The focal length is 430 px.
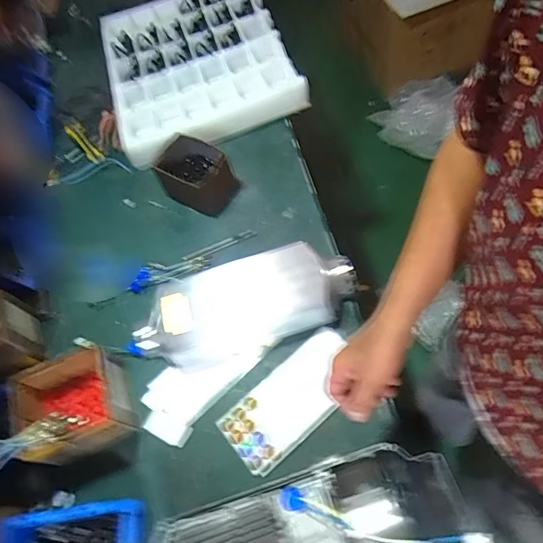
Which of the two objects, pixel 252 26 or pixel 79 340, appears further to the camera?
pixel 252 26

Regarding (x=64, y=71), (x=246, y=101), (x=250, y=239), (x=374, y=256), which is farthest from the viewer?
(x=374, y=256)

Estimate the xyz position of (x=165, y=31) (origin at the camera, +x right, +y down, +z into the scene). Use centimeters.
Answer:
(-26.4, -59.8, 108.8)

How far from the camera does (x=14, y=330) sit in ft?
2.456

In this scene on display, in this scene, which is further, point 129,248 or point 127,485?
point 129,248

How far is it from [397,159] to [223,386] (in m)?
1.346

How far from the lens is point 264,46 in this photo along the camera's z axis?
1.082 meters

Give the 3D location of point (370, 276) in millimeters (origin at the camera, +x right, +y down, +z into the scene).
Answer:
(412, 21, 1790)

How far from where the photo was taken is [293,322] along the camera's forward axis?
0.734 m

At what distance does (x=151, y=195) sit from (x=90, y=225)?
0.479ft

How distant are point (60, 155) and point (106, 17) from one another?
40.8 centimetres

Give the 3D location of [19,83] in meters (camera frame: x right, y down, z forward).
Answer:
(-0.613, -0.456, 1.063)

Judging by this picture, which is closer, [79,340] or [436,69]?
[79,340]

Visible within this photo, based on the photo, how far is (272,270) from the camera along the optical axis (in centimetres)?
76.0

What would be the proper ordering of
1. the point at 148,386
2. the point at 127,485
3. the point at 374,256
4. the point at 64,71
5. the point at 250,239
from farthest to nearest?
the point at 374,256 > the point at 64,71 > the point at 250,239 > the point at 148,386 > the point at 127,485

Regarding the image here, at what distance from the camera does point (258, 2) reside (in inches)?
46.75

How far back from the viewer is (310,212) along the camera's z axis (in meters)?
0.889

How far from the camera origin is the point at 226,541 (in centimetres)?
47.4

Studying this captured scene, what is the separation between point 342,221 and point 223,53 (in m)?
0.869

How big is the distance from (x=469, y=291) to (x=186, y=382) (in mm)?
521

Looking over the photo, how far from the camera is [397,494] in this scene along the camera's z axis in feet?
1.611

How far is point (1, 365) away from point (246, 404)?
41.8 cm

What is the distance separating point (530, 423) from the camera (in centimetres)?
34.4
